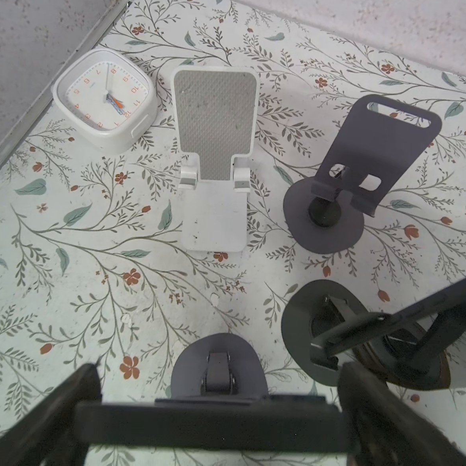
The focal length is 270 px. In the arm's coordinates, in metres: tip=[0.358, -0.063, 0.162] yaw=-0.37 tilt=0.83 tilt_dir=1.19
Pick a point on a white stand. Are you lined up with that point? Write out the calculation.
White stand: at (214, 126)
Where the gripper would land if lowered vertically: (227, 376)
Offset right in the picture ≈ -0.008 m
Offset up in the picture ≈ 0.159 m
Picture right, in the arm's axes = (cos(yaw), sin(yaw)) = (cos(-0.37), sin(-0.37)) = (0.932, -0.362)
Picture up, in the arm's axes = (-sin(yaw), cos(yaw)) = (0.362, 0.932)
Move = offset right × picture right + offset up × picture up = -0.008 × (0.932, -0.362) + 0.159 × (0.362, 0.932) = (0.050, 0.151) m
Goal = tip + move = (0.358, -0.063) + (0.050, 0.151) = (0.408, 0.088) m
Length of the move = √(0.050² + 0.151²) = 0.159 m
Lined up (within 0.02 m)? 0.159 ≥ 0.02, so no
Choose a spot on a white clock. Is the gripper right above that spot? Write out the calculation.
White clock: at (105, 97)
Where the gripper would land if lowered vertically: (227, 376)
Offset right in the picture ≈ -0.127 m
Offset up in the picture ≈ 0.237 m
Picture right, in the arm's axes = (cos(yaw), sin(yaw)) = (cos(-0.37), sin(-0.37)) = (0.932, -0.362)
Picture up, in the arm's axes = (-sin(yaw), cos(yaw)) = (0.362, 0.932)
Move = offset right × picture right + offset up × picture up = -0.127 × (0.932, -0.362) + 0.237 × (0.362, 0.932) = (-0.033, 0.267) m
Goal = tip + move = (0.358, -0.063) + (-0.033, 0.267) = (0.325, 0.204) m
Length of the move = √((-0.033)² + 0.267²) = 0.269 m
Lined up (within 0.02 m)? 0.269 ≥ 0.02, so no
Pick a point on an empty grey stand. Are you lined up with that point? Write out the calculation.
Empty grey stand: at (371, 155)
Where the gripper would land if lowered vertically: (227, 376)
Offset right in the picture ≈ 0.111 m
Offset up in the picture ≈ 0.131 m
Picture right, in the arm's axes = (cos(yaw), sin(yaw)) = (cos(-0.37), sin(-0.37)) = (0.932, -0.362)
Picture up, in the arm's axes = (-sin(yaw), cos(yaw)) = (0.362, 0.932)
Move = offset right × picture right + offset up × picture up = 0.111 × (0.932, -0.362) + 0.131 × (0.362, 0.932) = (0.151, 0.082) m
Goal = tip + move = (0.358, -0.063) + (0.151, 0.082) = (0.509, 0.019) m
Length of the move = √(0.151² + 0.082²) = 0.172 m
Lined up (within 0.02 m)? 0.172 ≥ 0.02, so no
